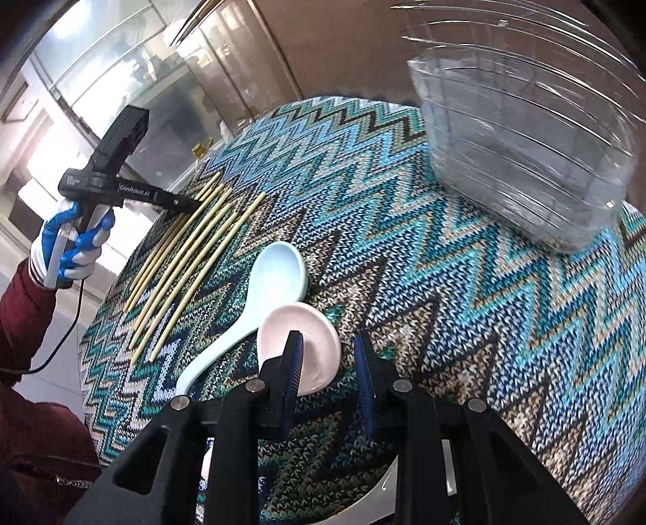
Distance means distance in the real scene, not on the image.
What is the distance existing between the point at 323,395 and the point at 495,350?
98 millimetres

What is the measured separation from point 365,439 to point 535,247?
0.514 feet

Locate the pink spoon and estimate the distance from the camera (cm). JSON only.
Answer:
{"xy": [313, 335], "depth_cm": 12.8}

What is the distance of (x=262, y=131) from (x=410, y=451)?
373mm

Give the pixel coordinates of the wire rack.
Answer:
(525, 141)

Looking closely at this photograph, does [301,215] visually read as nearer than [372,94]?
Yes

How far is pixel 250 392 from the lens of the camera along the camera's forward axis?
0.071 m

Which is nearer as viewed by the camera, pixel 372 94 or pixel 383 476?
pixel 383 476

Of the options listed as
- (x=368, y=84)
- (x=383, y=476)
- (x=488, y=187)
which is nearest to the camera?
(x=383, y=476)

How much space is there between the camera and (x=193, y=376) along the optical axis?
0.486 ft

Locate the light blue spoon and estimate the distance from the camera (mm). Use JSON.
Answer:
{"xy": [279, 267], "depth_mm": 154}

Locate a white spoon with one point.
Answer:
(384, 489)

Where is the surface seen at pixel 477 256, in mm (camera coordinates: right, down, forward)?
(92, -12, 134)

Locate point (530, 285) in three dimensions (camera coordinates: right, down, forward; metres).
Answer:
(0.120, 0.006, 0.113)

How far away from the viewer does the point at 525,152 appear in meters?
0.085

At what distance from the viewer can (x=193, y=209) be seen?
256mm

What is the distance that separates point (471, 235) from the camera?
14.1 cm

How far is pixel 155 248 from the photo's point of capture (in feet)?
0.845

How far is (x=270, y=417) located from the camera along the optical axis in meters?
0.065

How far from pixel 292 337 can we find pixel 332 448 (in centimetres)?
6.8

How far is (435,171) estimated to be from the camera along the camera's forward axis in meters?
0.164
